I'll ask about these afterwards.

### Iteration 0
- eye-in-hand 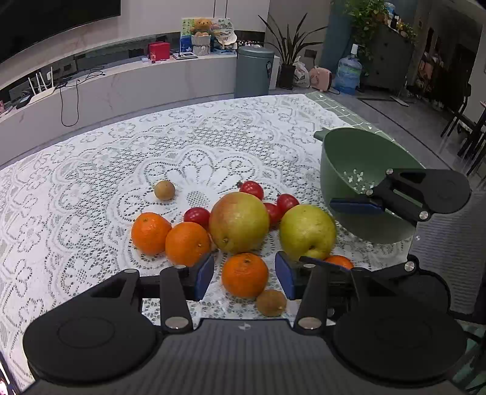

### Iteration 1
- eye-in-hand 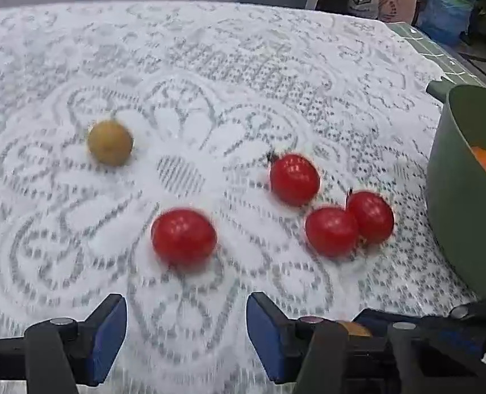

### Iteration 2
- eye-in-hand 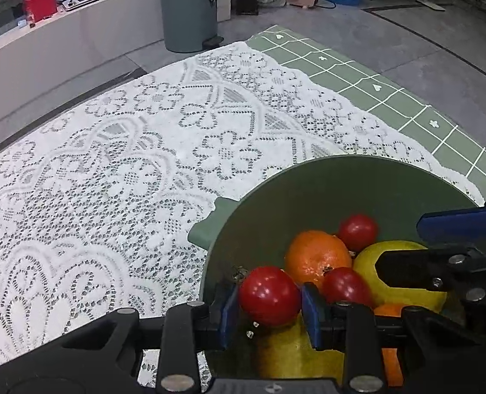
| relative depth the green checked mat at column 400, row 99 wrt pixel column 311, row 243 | 7.3 in |
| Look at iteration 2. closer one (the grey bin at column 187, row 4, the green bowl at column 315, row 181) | The green bowl |
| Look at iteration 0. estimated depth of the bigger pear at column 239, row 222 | 8.4 in |
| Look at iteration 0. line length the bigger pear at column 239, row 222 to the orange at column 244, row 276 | 2.0 in |
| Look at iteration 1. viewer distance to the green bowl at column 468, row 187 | 8.5 in |
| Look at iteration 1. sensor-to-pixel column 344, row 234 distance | 9.1 in |
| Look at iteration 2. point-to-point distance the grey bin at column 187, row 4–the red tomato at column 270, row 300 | 53.1 in |
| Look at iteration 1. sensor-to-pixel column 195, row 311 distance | 7.7 in |
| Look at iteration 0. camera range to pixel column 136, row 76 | 45.7 in |
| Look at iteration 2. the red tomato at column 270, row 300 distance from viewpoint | 5.5 in |
